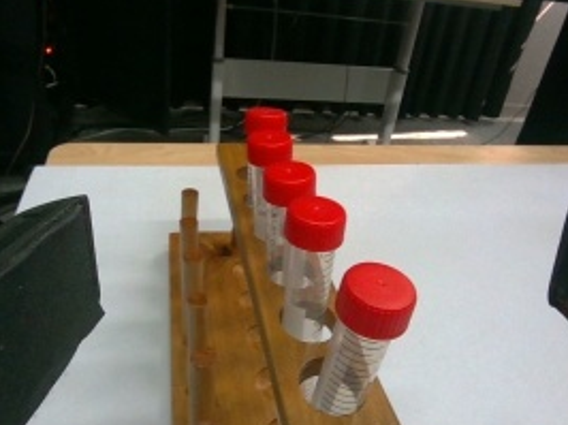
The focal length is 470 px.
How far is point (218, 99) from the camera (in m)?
1.75
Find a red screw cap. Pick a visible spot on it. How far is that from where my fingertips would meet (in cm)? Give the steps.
Where the fingertips would meet: at (319, 228), depth ≈ 11.4 cm
Red screw cap: at (291, 178), depth ≈ 17.6 cm
Ahead = object depth − fingertip depth = 17.6 − 11.4 = 6.2 cm
Right of the fingertips ≈ -0.5 cm
Down from the fingertips ≈ -1.5 cm
Distance = √(ahead² + right² + down²) = √(6.2² + (-0.5)² + (-1.5)²) = 6.4 cm
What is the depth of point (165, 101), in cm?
166.0
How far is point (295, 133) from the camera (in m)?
2.16
